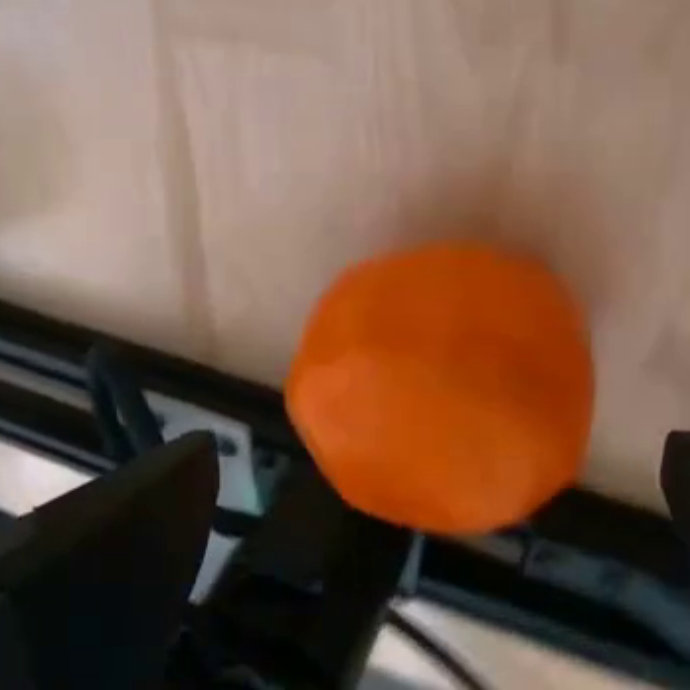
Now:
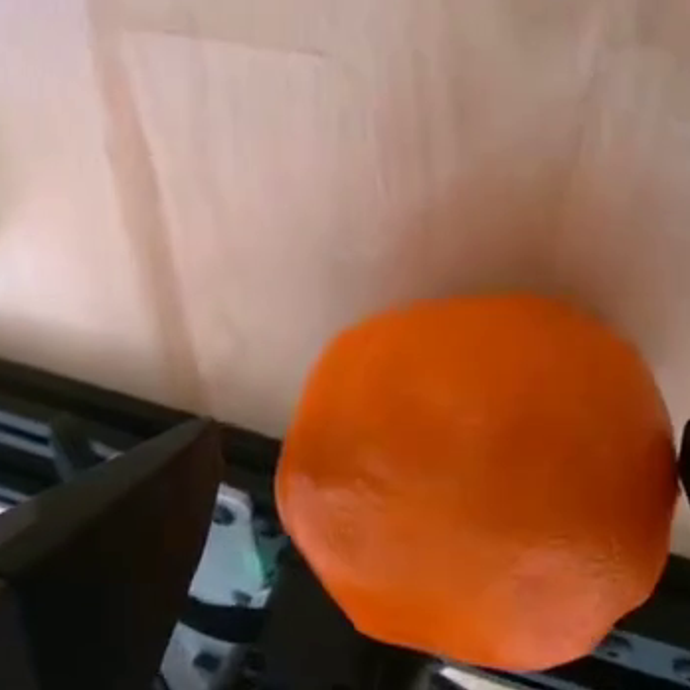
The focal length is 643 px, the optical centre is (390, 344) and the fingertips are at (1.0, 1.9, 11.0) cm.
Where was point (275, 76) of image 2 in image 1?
[292, 75]
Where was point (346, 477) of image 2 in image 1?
[346, 371]
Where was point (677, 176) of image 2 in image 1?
[587, 161]
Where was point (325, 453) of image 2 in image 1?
[328, 357]
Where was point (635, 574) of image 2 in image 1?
[560, 451]
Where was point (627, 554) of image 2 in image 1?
[554, 434]
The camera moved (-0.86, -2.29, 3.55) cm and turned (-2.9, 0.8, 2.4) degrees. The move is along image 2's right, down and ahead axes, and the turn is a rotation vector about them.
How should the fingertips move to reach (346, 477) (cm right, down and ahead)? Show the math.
In image 1: (346, 371)
Lens distortion: small
Without the rotation = (346, 371) rotated by (2.9, -0.8, -2.4) degrees = (338, 340)
Shift in y = 340 - 477 = -137 px
Pixels from centre = 340 - 344 = -4 px
Depth = (focal length · move down - pixels from centre · move ahead) / shift = (643 · (-2.29) - (-4) · 3.55) / (-137) = (-1472.47 - (-14.2)) / (-137) = -1458.27 / (-137) = 10.6 cm
Right of the camera = (x - centre x) · depth / focal length = (346 - 390) · 10.6 / 643 = -0.7 cm
Down from the camera = (y - centre y) · depth / focal length = (477 - 344) · 10.6 / 643 = 2.2 cm
From the fingertips = (right, down, depth) - fingertips = (-0.7, 2.2, 10.6) - (1.0, 1.9, 11.0) = (-1.7, 0.3, -0.4) cm
Is that point where the fingertips would close? yes
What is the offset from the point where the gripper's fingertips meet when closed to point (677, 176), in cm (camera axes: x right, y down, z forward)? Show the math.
In image 1: (587, 161)
Lens distortion: small
Without the rotation = (587, 161) rotated by (2.9, -0.8, -2.4) degrees = (572, 118)
Shift in x = 572 - 677 = -105 px
Pixels from centre = 572 - 390 = 182 px
Depth = (focal length · move right - pixels from centre · move ahead) / shift = (643 · (-0.86) - 182 · 3.55) / (-105) = (-552.98 - 646.1) / (-105) = -1199.08 / (-105) = 11.4 cm
Right of the camera = (x - centre x) · depth / focal length = (677 - 390) · 11.4 / 643 = 5.1 cm
Down from the camera = (y - centre y) · depth / focal length = (176 - 344) · 11.4 / 643 = -3.0 cm
From the fingertips = (right, down, depth) - fingertips = (5.1, -3.0, 11.4) - (1.0, 1.9, 11.0) = (4.1, -4.9, 0.4) cm
Is that point where the fingertips would close? no
